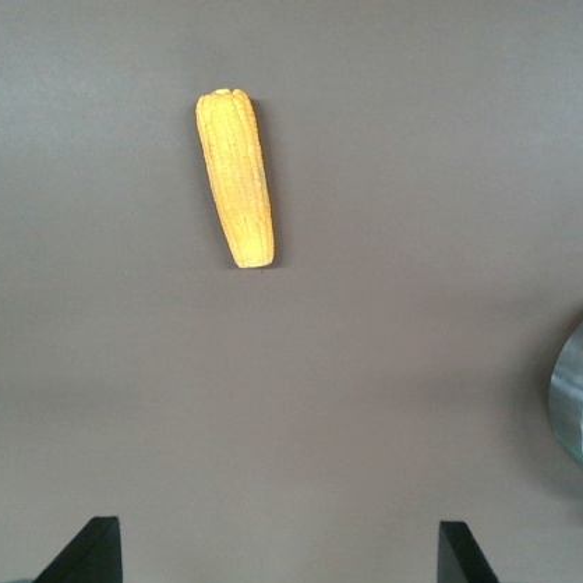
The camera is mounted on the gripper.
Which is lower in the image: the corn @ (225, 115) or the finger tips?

the finger tips

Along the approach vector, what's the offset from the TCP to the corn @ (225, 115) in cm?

about 31.6 centimetres

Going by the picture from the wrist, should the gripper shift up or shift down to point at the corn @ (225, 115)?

up

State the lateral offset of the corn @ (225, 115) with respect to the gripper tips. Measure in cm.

6.6 centimetres left

